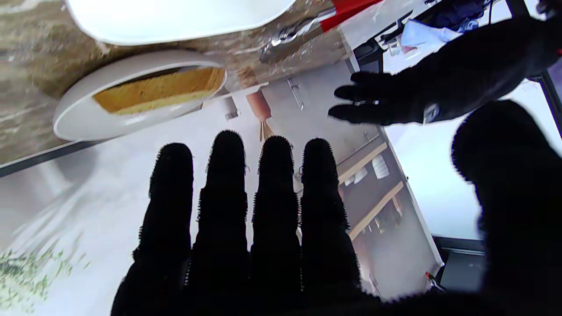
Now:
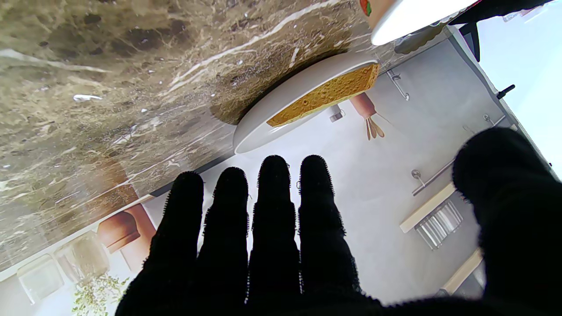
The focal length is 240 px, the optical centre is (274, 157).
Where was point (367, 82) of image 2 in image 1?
[206, 83]
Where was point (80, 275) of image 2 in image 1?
out of view
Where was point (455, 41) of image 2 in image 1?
[350, 63]
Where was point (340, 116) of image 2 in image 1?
[235, 115]
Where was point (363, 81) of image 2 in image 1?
[202, 82]
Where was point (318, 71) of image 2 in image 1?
[135, 62]
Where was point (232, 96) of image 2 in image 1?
[21, 73]
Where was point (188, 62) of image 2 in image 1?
out of view
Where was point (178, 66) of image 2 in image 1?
out of view
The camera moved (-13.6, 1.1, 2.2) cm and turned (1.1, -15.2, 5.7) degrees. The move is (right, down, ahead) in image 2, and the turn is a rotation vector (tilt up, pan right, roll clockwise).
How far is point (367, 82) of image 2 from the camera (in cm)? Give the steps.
In image 1: (206, 83)
Lens distortion: small
Corrected for the turn = (206, 83) rotated by (-1.1, 15.2, -5.7) degrees = (265, 95)
Parallax in x = 265 − 367 = -102 px
Pixels from centre = 265 − 274 = -9 px
Depth = (focal length × move right − pixels from centre × move ahead) ÷ parallax = (240 × (-13.6) − (-9) × 2.2) ÷ (-102) = (-3264 − (-19.8)) ÷ (-102) = -3244.2 ÷ (-102) = 31.8 cm
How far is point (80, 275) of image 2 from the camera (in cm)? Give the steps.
In image 1: out of view, so can't triangulate
Depth ≈ 50.2 cm
